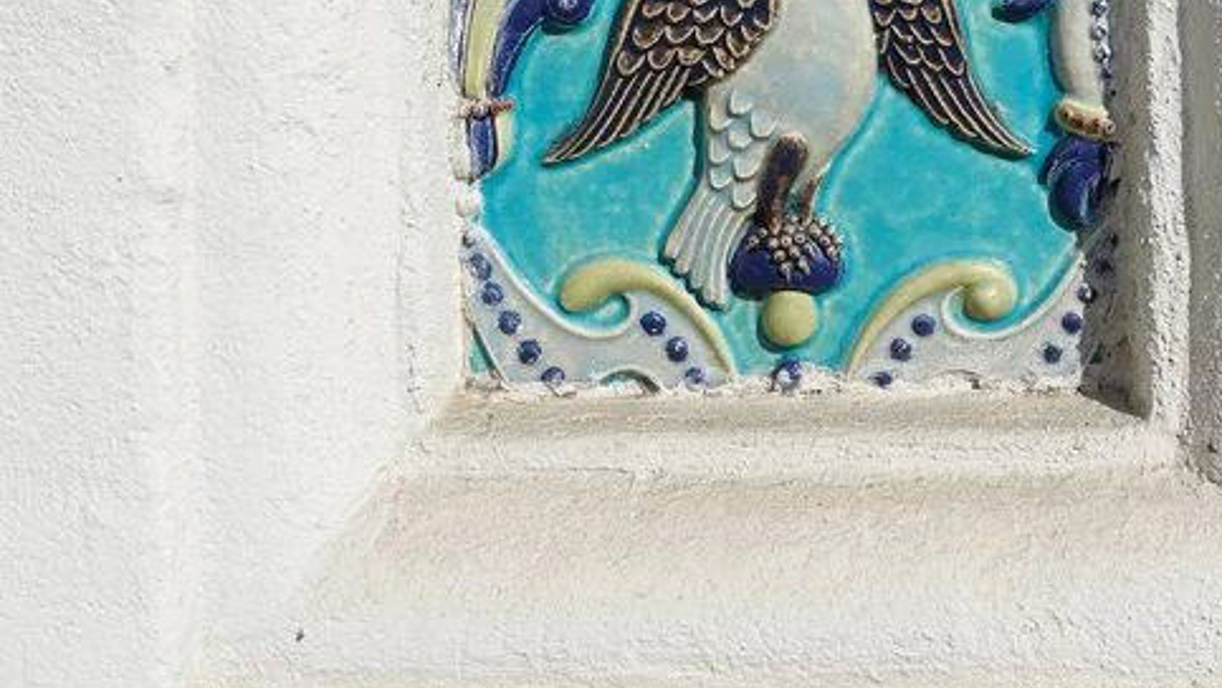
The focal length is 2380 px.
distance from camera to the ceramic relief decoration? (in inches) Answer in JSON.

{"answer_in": 32.1}

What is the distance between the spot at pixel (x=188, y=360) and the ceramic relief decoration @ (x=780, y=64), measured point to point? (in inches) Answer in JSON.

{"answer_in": 8.7}

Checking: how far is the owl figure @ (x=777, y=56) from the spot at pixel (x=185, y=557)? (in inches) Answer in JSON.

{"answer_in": 10.2}

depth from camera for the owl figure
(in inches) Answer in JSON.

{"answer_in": 32.1}

